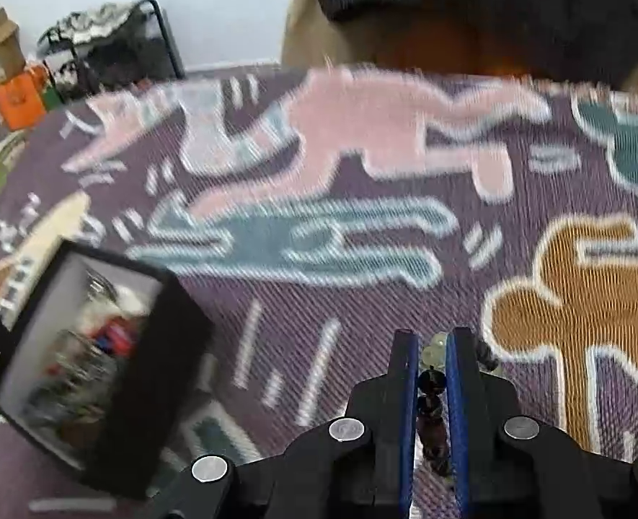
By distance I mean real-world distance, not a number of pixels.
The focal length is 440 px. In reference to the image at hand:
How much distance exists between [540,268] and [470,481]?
206mm

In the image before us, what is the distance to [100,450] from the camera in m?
0.18

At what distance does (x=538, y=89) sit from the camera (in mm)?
319

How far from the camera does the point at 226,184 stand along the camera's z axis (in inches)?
13.38

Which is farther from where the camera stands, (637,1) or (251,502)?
(637,1)

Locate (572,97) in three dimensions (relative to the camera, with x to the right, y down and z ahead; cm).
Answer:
(20.6, -13.5, 30.7)

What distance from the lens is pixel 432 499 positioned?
18.5cm

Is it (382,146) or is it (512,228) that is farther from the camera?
(382,146)

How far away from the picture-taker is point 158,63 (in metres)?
1.70

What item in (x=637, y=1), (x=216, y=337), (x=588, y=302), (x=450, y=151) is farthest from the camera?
(x=637, y=1)

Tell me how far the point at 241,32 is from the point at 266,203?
1.63 metres

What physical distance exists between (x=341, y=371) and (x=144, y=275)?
120mm

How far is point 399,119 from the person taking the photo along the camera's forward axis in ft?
1.10

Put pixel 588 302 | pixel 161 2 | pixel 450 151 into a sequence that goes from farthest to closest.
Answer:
pixel 161 2, pixel 450 151, pixel 588 302

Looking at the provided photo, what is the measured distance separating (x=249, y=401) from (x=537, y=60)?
0.46 meters

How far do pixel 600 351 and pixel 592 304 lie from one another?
0.101ft

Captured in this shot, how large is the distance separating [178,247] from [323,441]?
0.837 ft

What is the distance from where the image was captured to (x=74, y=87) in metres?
1.74

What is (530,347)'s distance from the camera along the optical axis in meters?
0.22

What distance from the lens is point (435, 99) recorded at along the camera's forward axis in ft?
1.07

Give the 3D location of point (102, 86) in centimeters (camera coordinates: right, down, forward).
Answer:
(-101.5, -72.2, 171.8)

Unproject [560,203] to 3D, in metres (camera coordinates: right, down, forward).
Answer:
(0.162, -0.037, 0.267)

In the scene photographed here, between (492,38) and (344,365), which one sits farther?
(492,38)
